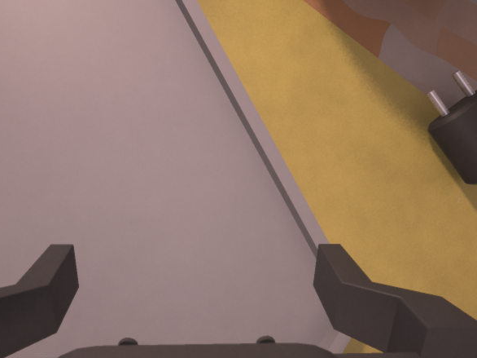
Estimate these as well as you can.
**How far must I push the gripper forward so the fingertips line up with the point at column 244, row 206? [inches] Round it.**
2 in.

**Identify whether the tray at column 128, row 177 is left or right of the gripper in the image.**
Left.

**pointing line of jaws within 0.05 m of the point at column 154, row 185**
Yes.

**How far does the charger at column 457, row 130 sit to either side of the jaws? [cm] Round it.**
13 cm to the right.

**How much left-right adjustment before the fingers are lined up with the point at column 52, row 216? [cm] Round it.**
7 cm to the left.

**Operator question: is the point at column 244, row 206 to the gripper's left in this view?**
No.

